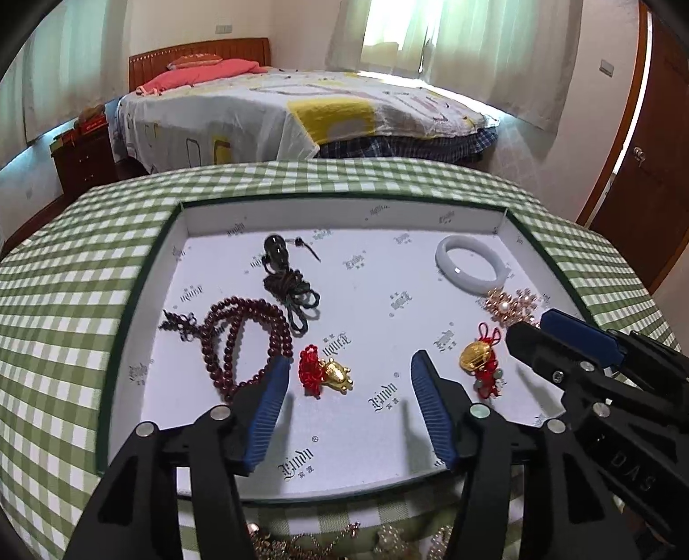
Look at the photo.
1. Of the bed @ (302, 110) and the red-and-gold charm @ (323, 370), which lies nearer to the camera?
the red-and-gold charm
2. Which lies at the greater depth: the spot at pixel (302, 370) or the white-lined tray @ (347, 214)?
the white-lined tray @ (347, 214)
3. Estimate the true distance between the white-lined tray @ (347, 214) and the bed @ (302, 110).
around 0.295 m
